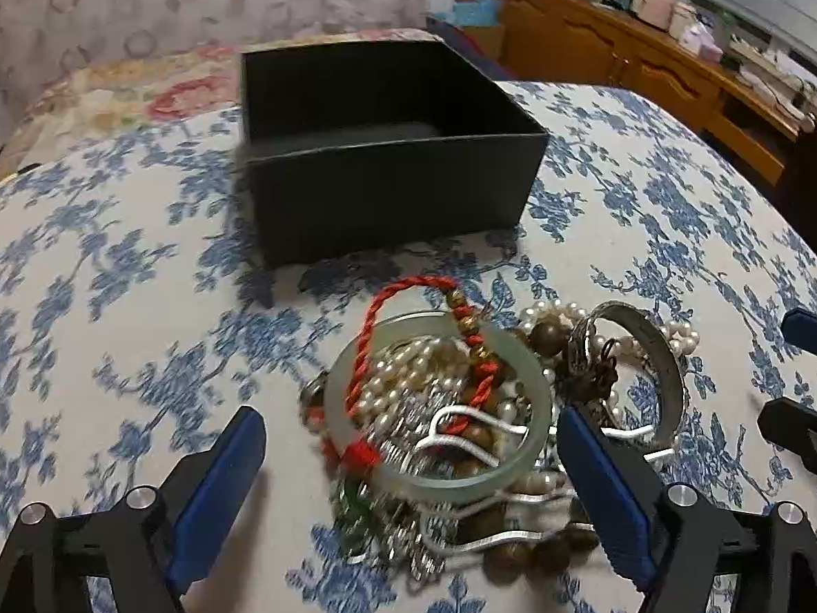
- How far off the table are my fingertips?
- The tips are 16 mm up.
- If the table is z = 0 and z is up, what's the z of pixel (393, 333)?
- Its height is 17 mm.
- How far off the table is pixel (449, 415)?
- It's 15 mm up.
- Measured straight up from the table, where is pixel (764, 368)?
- It's 0 mm up.
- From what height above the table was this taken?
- The camera is at 139 mm.
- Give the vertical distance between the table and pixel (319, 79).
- Its height is 36 mm.
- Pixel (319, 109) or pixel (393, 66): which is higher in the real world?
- Pixel (393, 66) is higher.
